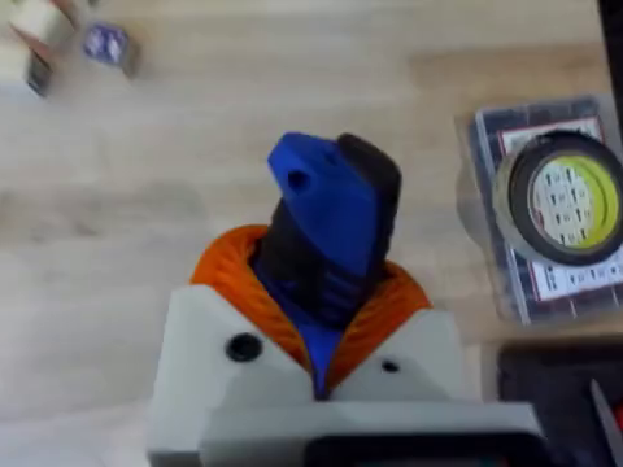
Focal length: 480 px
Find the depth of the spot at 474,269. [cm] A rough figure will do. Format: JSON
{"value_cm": 44}

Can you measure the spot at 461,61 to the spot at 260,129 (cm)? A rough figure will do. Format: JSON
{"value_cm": 21}

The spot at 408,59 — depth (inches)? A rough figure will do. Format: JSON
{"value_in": 18}

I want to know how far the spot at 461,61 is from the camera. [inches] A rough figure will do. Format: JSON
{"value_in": 18}

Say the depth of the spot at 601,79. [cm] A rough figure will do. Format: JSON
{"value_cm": 47}

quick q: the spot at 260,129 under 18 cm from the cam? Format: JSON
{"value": false}

